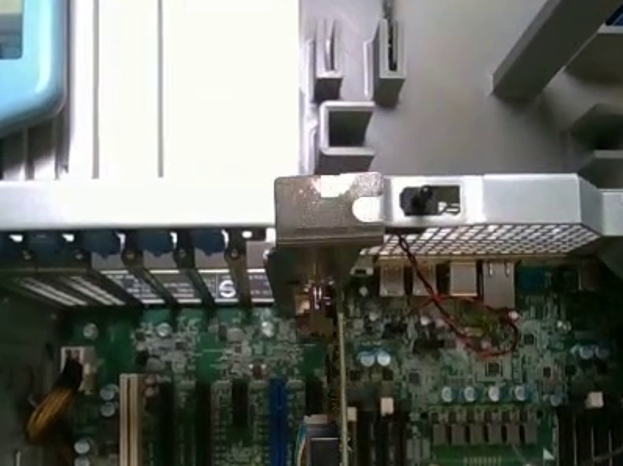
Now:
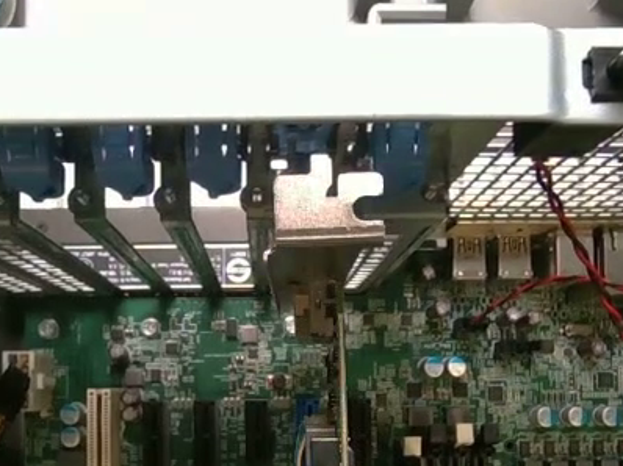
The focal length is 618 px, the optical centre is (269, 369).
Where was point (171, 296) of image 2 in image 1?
[179, 307]
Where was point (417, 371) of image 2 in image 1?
[356, 362]
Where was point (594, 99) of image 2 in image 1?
[405, 214]
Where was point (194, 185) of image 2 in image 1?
[197, 249]
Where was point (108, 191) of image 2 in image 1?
[146, 252]
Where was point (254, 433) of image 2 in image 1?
[238, 406]
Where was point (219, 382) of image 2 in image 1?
[214, 369]
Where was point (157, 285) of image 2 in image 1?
[169, 299]
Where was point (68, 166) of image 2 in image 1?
[121, 236]
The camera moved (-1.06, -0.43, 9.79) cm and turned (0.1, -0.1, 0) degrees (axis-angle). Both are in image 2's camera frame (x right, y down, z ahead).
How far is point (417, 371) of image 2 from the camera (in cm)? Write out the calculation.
In image 1: (356, 362)
Lens distortion: small
Corrected for the turn = (356, 362) rotated by (-0.1, 0.1, 0) degrees = (357, 363)
Shift in x = 357 - 417 = -60 px
Pixels from centre = 357 - 269 = 88 px
Depth = (focal length × move right - pixels from centre × move ahead) / shift = (618 × (-1.06) - 88 × 9.79) / (-60) = (-655.08 - 861.52) / (-60) = -1516.6 / (-60) = 25.3 cm
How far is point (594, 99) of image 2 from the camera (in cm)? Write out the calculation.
In image 1: (405, 214)
Lens distortion: small
Corrected for the turn = (405, 214) rotated by (-0.1, 0.1, 0) degrees = (406, 215)
Shift in x = 406 - 594 = -188 px
Pixels from centre = 406 - 269 = 137 px
Depth = (focal length × move right - pixels from centre × move ahead) / shift = (618 × (-1.06) - 137 × 9.79) / (-188) = (-655.08 - 1341.23) / (-188) = -1996.31 / (-188) = 10.6 cm
